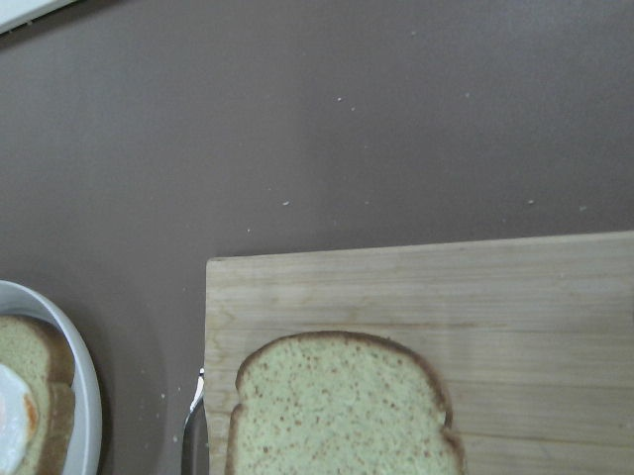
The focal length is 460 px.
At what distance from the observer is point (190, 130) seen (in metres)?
0.31

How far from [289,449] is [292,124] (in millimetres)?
184

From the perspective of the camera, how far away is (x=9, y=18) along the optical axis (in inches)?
15.53

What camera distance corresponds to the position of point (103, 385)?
308 mm

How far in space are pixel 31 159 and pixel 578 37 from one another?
1.278 ft

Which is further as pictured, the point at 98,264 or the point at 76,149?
the point at 76,149

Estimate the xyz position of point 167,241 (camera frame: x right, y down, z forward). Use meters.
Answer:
(-0.101, 0.004, 0.306)

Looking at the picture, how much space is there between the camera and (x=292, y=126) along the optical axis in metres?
0.28

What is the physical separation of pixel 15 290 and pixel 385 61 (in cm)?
29.2

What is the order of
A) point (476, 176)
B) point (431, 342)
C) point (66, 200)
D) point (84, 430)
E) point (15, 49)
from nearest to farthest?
point (431, 342), point (476, 176), point (84, 430), point (66, 200), point (15, 49)

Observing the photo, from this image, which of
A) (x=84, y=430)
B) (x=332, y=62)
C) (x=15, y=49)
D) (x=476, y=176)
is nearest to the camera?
(x=476, y=176)

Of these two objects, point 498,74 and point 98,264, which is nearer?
point 498,74

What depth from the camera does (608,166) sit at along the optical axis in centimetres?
21.7

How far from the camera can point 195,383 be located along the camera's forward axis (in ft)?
0.93

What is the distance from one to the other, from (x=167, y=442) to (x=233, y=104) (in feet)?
0.72

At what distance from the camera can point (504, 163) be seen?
235 mm

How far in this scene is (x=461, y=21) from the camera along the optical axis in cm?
25.4

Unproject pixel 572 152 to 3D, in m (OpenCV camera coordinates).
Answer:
(0.124, -0.041, 0.224)

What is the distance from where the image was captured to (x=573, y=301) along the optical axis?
0.653 ft

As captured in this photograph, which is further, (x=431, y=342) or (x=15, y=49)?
(x=15, y=49)

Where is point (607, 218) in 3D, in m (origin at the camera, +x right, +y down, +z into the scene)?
(0.135, -0.008, 0.213)

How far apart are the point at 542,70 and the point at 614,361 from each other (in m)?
0.14

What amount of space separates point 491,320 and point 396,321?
0.04 metres
